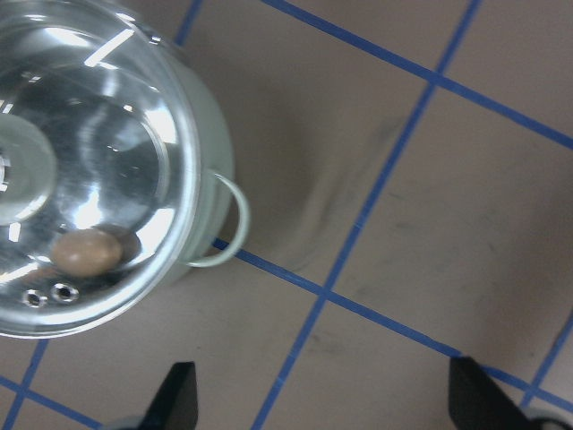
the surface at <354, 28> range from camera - 15.6 inches.
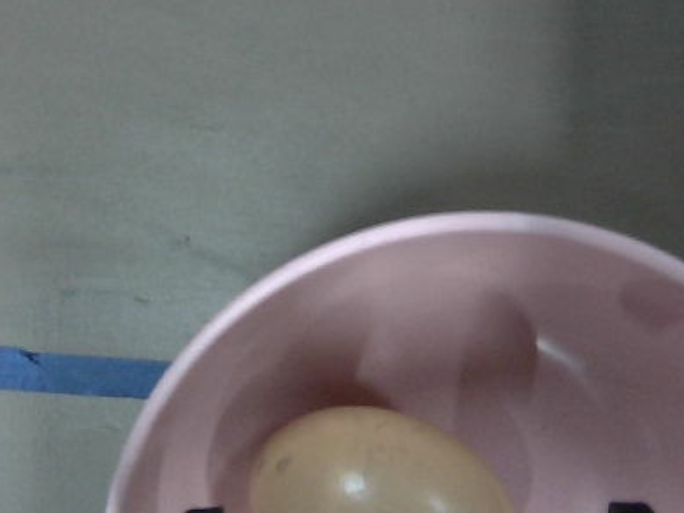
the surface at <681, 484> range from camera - 6.8 inches.
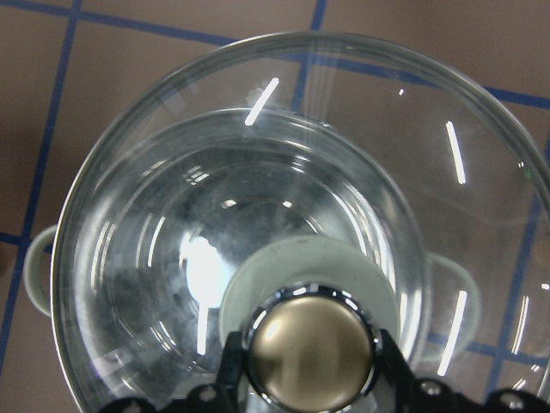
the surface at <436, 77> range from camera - 7.2 inches.
